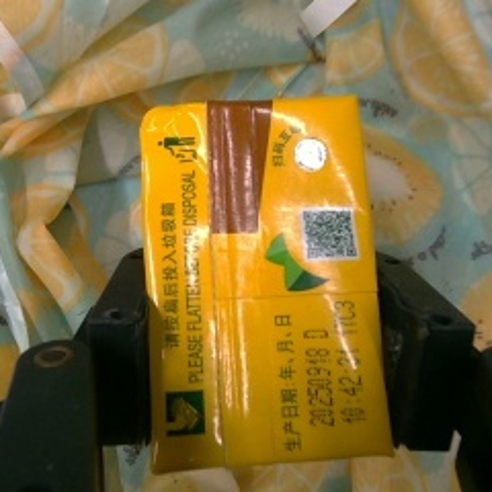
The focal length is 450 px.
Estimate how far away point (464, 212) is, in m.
0.17
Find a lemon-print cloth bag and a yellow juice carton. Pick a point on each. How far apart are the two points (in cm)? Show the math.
Lemon-print cloth bag: pixel (23, 87), depth ≈ 13.9 cm
Yellow juice carton: pixel (267, 374), depth ≈ 7.5 cm
Difference across the image ≈ 9.9 cm
Depth difference = 13.9 - 7.5 = 6.4 cm
Distance = √(difference across the image² + depth difference²) = √(9.9² + 6.4²) = 11.8 cm
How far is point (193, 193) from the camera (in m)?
0.08
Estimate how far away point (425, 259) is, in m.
0.15
